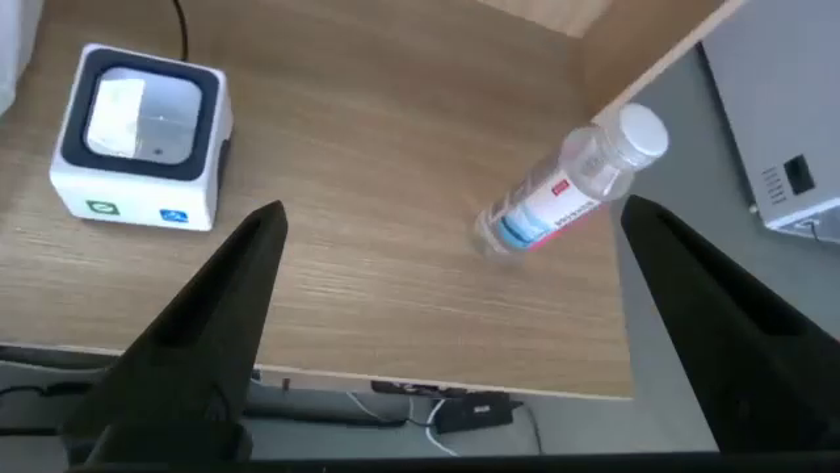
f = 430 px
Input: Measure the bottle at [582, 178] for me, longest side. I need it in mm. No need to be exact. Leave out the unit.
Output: 192
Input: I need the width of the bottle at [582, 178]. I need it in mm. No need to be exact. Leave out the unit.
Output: 50
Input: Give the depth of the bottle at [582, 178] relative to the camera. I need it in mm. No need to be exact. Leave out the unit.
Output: 302
